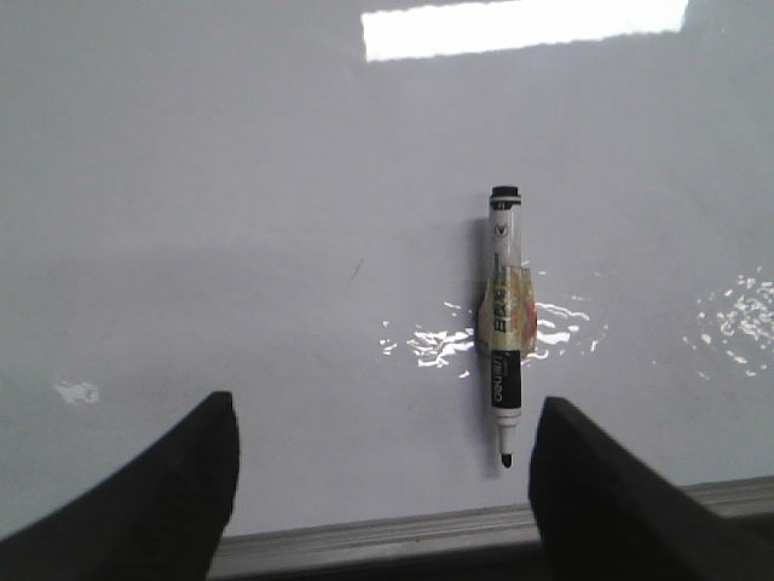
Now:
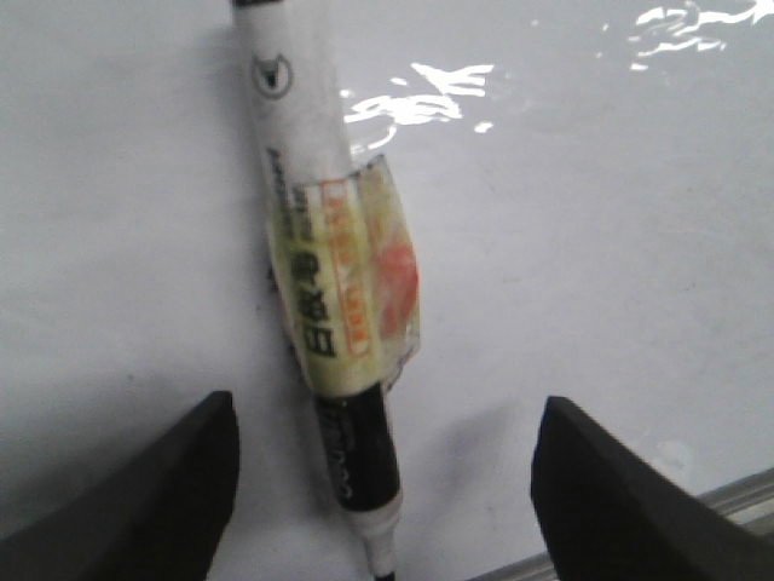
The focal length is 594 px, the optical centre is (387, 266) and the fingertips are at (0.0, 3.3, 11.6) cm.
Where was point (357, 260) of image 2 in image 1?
[519, 297]
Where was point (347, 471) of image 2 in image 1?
[501, 387]
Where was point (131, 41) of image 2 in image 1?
[442, 219]
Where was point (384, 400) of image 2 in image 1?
[520, 360]
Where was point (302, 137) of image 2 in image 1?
[507, 250]
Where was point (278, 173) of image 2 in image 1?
[496, 261]
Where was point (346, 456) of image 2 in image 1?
[502, 379]
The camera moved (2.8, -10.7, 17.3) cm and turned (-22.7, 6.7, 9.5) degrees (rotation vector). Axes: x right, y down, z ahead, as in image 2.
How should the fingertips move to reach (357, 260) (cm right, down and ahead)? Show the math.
Match in image 1: (519, 297)
Lens distortion: small
Without the rotation = (519, 297) rotated by (22.7, -6.7, -9.5) degrees = (436, 38)
Disparity in y = 38 - 260 = -222 px
Pixels from centre = 38 - 266 = -228 px
Depth = (focal length × move down - pixels from centre × move ahead) / disparity = (594 × (-10.7) - (-228) × 17.3) / (-222) = (-6355.8 - (-3944.4)) / (-222) = -2411.4 / (-222) = 10.9 cm
Right of the camera = (x - centre x) × depth / focal length = (357 - 387) × 10.9 / 594 = -0.6 cm
Down from the camera = (y - centre y) × depth / focal length = (260 - 266) × 10.9 / 594 = -0.1 cm
From the fingertips = (right, down, depth) - fingertips = (-0.6, -0.1, 10.9) - (0.0, 3.3, 11.6) = (-0.6, -3.4, -0.7) cm
Would closing now pinch that exact spot? no
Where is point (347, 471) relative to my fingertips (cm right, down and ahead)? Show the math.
Match in image 1: (501, 387)
Lens distortion: small
Without the rotation = (501, 387) rotated by (22.7, -6.7, -9.5) degrees = (428, 135)
Disparity in y = 135 - 471 = -336 px
Pixels from centre = 135 - 266 = -131 px
Depth = (focal length × move down - pixels from centre × move ahead) / disparity = (594 × (-10.7) - (-131) × 17.3) / (-336) = (-6355.8 - (-2266.3)) / (-336) = -4089.5 / (-336) = 12.2 cm
Right of the camera = (x - centre x) × depth / focal length = (347 - 387) × 12.2 / 594 = -0.8 cm
Down from the camera = (y - centre y) × depth / focal length = (471 - 266) × 12.2 / 594 = 4.2 cm
From the fingertips = (right, down, depth) - fingertips = (-0.8, 4.2, 12.2) - (0.0, 3.3, 11.6) = (-0.8, 0.9, 0.6) cm
Would closing now pinch that exact spot? maybe
